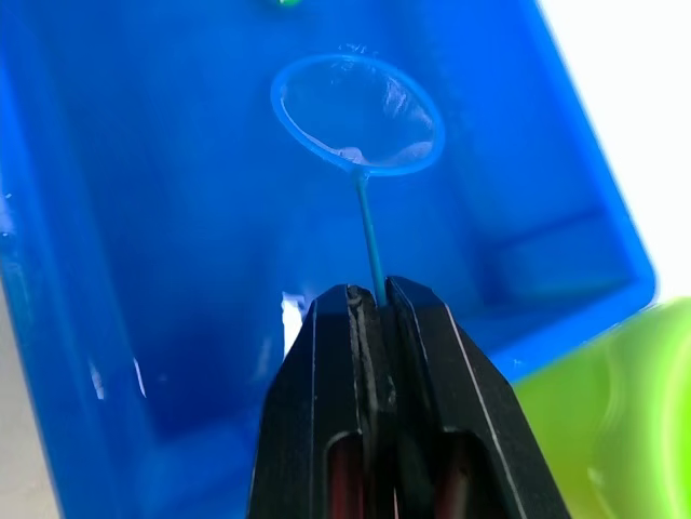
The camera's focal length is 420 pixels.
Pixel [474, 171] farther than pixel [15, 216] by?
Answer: 0.108 m.
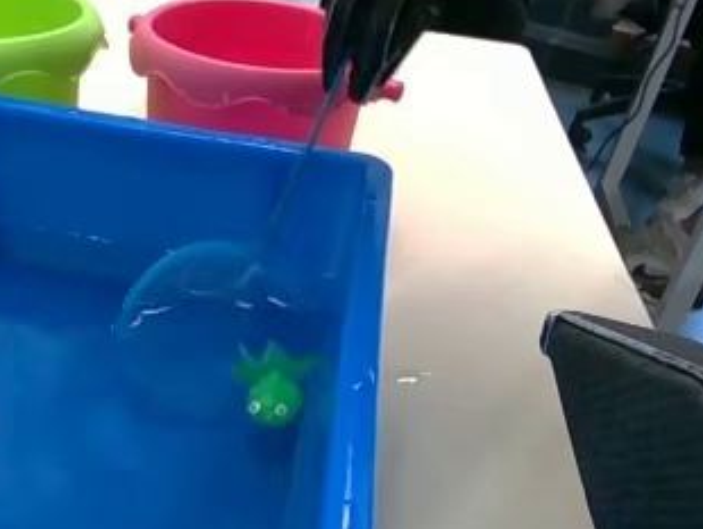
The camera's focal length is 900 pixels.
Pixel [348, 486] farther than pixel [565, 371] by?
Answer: 0.053 m.
